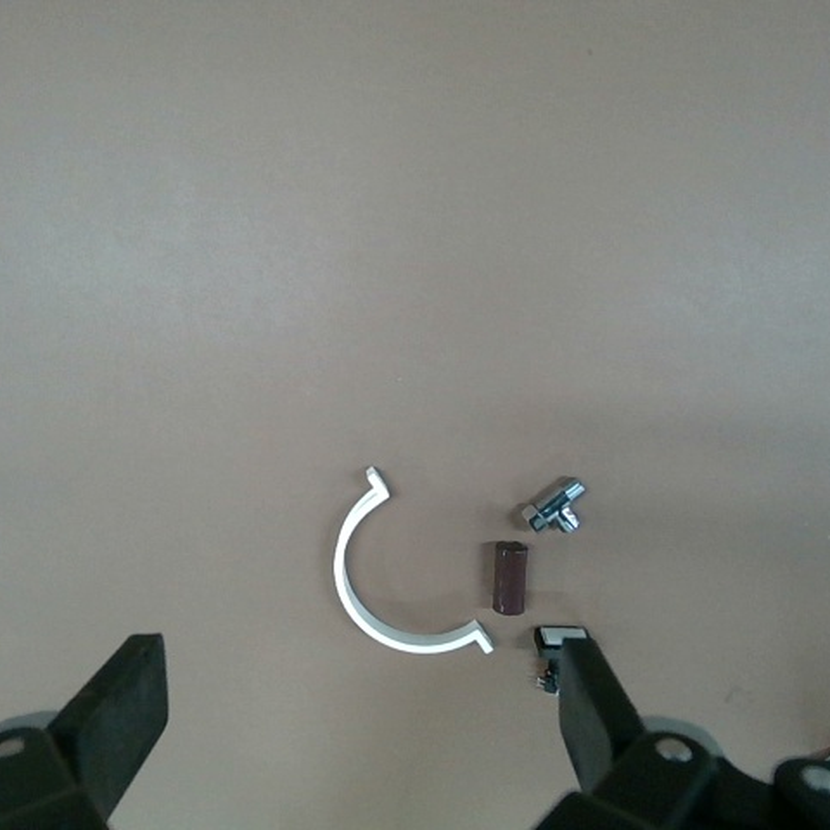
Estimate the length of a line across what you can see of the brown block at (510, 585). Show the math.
Actual span: about 6.5 cm
Edge pixels: (510, 542), (510, 614)
Apparent span = 614 - 542 = 72 px
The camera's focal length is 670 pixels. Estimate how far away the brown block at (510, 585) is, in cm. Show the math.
Depth = focal length * actual span / apparent span = 670 * 6.5 / 72 = 60.5 cm
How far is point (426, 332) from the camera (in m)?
0.592
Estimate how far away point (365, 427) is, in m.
0.602
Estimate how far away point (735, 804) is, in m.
0.100
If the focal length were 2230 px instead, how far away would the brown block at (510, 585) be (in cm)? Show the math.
Depth = focal length * actual span / apparent span = 2230 * 6.5 / 72 = 201.3 cm
